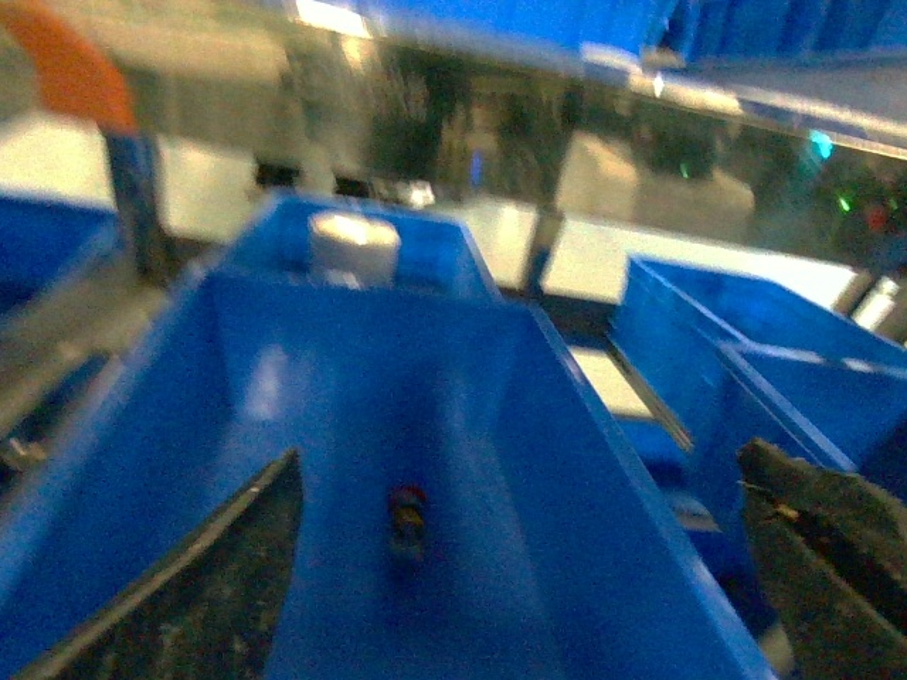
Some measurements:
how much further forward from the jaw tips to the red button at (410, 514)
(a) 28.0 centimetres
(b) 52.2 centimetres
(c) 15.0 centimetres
a
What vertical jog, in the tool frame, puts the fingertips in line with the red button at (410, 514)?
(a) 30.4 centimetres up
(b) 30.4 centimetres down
b
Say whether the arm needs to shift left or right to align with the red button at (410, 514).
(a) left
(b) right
a
